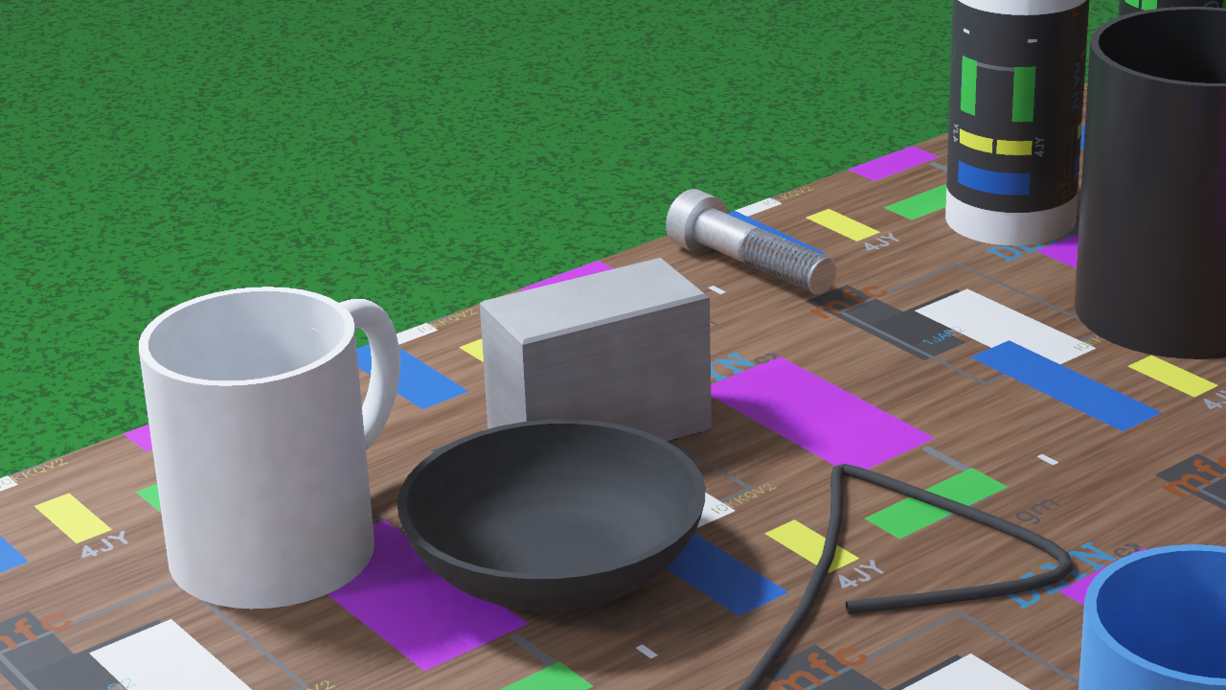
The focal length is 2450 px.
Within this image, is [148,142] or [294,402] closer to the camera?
[294,402]

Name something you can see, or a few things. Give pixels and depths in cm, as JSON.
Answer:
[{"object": "block", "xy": [602, 352], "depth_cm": 85.3}, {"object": "bowl", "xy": [552, 512], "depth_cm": 83.4}]

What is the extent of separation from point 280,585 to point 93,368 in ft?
5.178

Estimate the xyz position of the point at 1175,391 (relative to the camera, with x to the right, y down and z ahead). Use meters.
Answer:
(0.208, 0.017, 0.904)

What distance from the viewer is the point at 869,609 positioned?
780 millimetres

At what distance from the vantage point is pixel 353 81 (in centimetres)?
296.4

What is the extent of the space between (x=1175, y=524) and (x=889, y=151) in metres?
1.921

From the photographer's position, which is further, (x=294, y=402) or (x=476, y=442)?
(x=476, y=442)

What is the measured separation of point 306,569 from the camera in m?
0.794

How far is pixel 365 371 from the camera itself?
0.940 m

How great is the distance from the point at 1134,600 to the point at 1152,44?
346 millimetres

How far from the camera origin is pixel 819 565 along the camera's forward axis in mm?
800

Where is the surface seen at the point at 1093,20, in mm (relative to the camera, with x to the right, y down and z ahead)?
(602, -407, 3068)

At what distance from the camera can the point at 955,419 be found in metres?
0.891

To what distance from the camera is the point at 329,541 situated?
0.795 meters

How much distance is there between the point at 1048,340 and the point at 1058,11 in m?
0.135

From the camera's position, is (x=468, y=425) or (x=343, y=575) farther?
(x=468, y=425)

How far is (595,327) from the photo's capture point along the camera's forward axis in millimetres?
847
